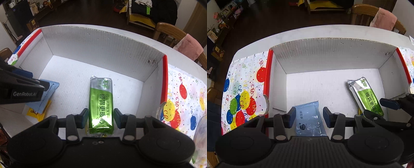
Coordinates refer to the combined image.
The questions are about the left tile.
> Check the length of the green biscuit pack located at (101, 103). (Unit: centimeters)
11.0 centimeters
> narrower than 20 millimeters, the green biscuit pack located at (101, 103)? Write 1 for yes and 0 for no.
0
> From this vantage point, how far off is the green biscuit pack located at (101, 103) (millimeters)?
175 millimeters
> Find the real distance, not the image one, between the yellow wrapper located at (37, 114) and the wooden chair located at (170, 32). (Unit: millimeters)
693 millimeters
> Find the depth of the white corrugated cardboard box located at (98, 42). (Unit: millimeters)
172 millimeters
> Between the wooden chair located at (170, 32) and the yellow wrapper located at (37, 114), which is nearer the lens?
the yellow wrapper
